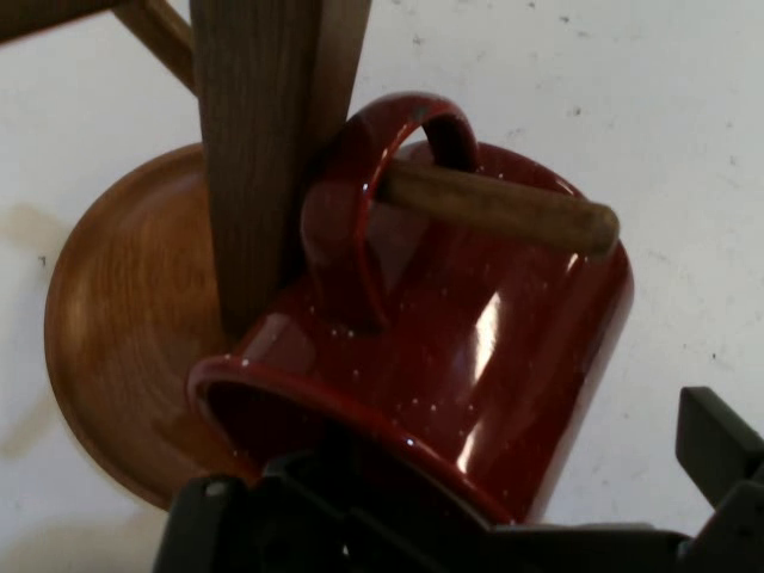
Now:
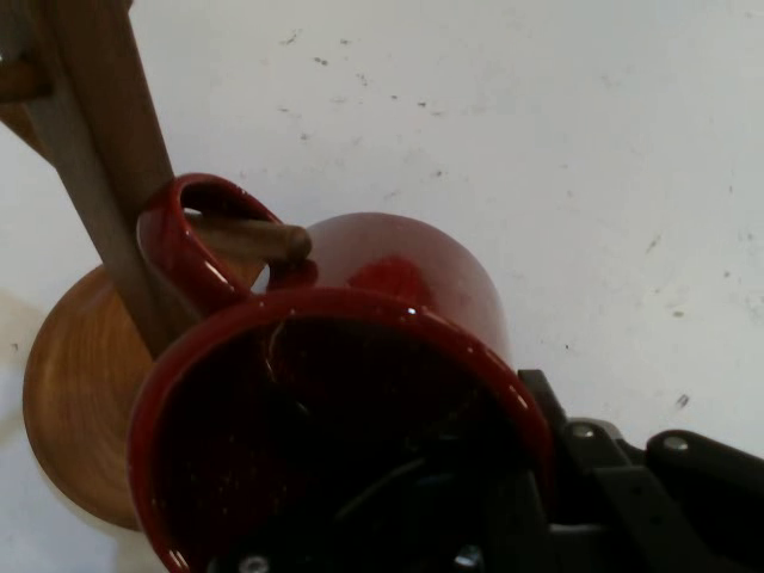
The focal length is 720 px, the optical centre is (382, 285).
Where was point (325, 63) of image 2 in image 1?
out of view
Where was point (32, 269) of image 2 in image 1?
[70, 162]
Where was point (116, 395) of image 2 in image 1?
[163, 341]
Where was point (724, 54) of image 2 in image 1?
out of view
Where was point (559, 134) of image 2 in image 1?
[727, 83]
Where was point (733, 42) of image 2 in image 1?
out of view
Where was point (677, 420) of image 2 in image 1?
out of view
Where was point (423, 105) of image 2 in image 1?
[565, 20]
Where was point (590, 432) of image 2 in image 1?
on the gripper
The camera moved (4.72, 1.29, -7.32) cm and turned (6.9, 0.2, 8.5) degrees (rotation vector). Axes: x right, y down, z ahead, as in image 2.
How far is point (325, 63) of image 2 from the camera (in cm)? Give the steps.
Same point in image 1: out of view, so can't triangulate
Depth by eye: about 45.4 cm
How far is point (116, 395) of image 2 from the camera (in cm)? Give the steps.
Same point in image 1: (163, 341)
Lens distortion: small
With the camera's turn undone = (163, 341) rotated by (-6.9, -0.2, -8.5) degrees = (173, 462)
Disparity in y = 462 - 395 = 67 px
Pixels from centre = 462 - 285 = 177 px
Depth = (focal length * move down - pixels from centre * move ahead) / disparity = (720 * 1.29 - 177 * (-7.32)) / 67 = (928.8 - (-1295.64)) / 67 = 2224.44 / 67 = 33.2 cm
